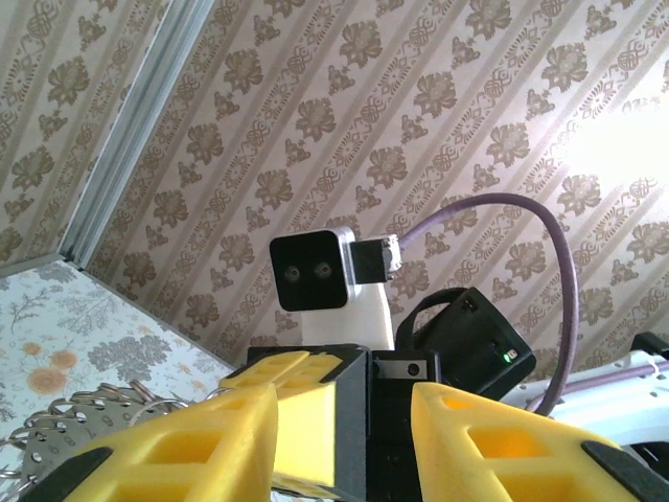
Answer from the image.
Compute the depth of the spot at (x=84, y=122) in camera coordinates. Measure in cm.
approx. 60.3 centimeters

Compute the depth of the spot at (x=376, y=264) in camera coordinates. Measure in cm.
approx. 20.8 centimeters

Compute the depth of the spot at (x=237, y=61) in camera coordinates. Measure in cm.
approx. 65.9 centimeters

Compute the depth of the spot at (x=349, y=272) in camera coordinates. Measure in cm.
approx. 20.7 centimeters

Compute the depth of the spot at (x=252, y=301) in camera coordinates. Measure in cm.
approx. 75.1 centimeters

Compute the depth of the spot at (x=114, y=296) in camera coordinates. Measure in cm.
approx. 68.8 centimeters

